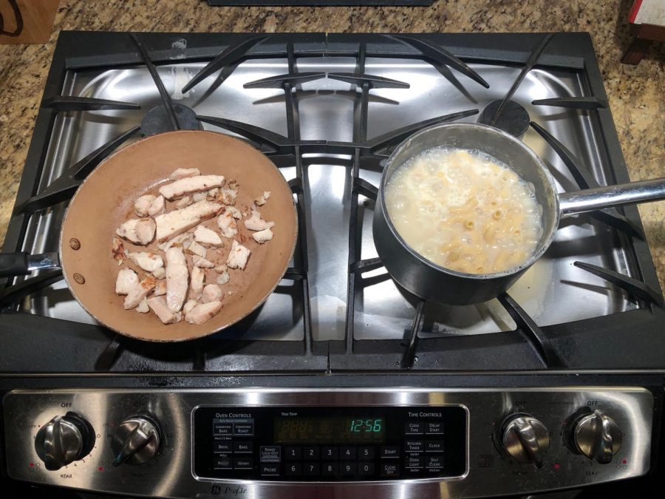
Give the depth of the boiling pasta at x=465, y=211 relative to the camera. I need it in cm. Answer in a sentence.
From the lens, the boiling pasta at x=465, y=211 is about 81.0 cm away.
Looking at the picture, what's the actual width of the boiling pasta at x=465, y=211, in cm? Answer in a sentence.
The width across the boiling pasta at x=465, y=211 works out to 18.8 cm.
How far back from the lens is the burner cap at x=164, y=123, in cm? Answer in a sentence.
The depth of the burner cap at x=164, y=123 is 90.1 cm.
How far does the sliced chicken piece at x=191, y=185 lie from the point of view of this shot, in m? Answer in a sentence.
In camera coordinates, the sliced chicken piece at x=191, y=185 has a depth of 0.858 m.
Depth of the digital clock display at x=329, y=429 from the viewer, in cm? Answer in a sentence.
The estimated depth of the digital clock display at x=329, y=429 from the camera is 75.2 cm.
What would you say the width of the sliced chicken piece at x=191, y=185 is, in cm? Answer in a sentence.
The sliced chicken piece at x=191, y=185 is approximately 2.0 cm in width.
